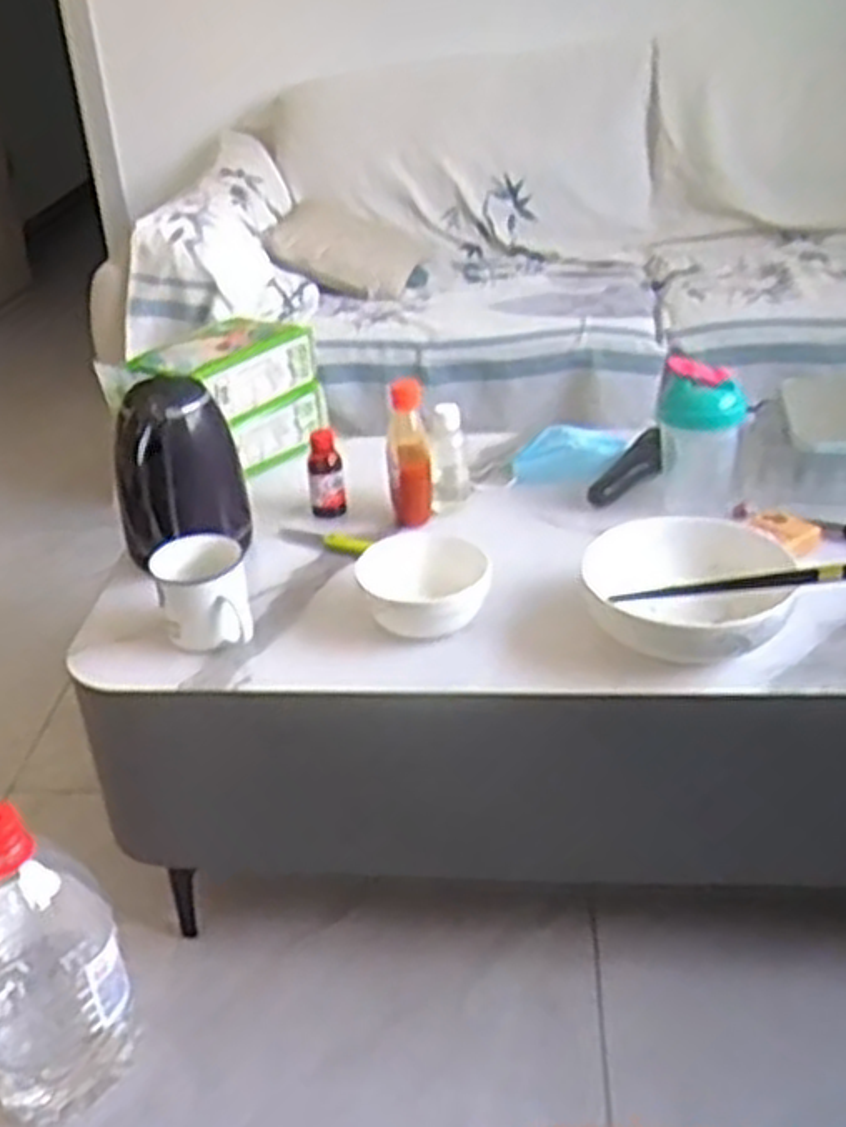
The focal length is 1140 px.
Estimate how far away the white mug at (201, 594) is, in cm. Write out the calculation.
Edge pixels: (201, 534), (201, 653)
True span: about 12.4 cm
Span in pixels = 653 - 534 = 119 px
Depth = focal length * true span / span in pixels = 1140 * 12.4 / 119 = 118.8 cm
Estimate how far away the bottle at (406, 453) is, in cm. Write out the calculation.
Edge pixels: (400, 378), (416, 529)
True span: about 18.1 cm
Span in pixels = sqrt((416 - 400)^2 + (529 - 378)^2) = 152 px
Depth = focal length * true span / span in pixels = 1140 * 18.1 / 152 = 135.8 cm
